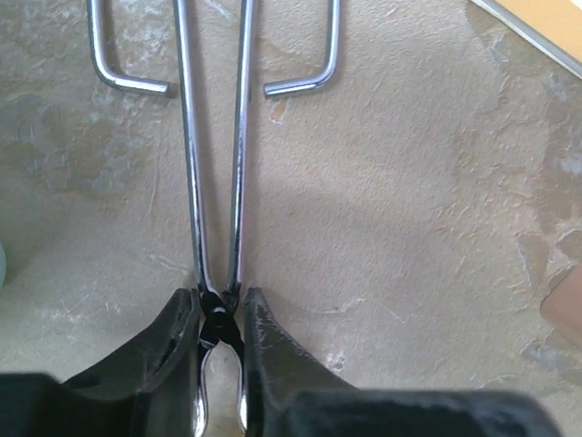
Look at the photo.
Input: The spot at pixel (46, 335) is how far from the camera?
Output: roughly 14.5 centimetres
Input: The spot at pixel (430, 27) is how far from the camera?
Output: roughly 14.1 centimetres
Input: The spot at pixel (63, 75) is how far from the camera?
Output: roughly 13.0 centimetres
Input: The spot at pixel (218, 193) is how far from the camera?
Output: roughly 14.3 centimetres
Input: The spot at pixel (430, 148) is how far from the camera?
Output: roughly 14.9 centimetres
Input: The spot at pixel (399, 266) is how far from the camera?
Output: roughly 15.5 centimetres
